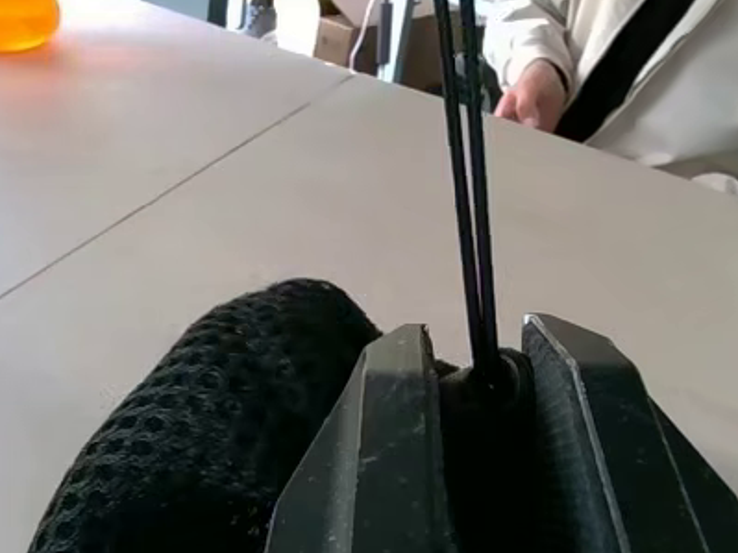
Give me the range from the camera to pixel column 424, row 487. Give it in mm. Return JSON. Answer: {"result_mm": 63}
Find the black drawstring pouch. Give the pixel, then the depth in mm. Return JSON. Answer: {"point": [200, 537], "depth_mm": 88}
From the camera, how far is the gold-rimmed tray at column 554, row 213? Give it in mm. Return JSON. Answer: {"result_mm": null}
Which of these is closer to the viewer: pixel column 328, row 476 or pixel column 36, row 82? Return JSON. Answer: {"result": "pixel column 328, row 476"}
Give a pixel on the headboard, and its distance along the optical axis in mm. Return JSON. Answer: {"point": null, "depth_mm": null}
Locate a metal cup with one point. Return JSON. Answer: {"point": null}
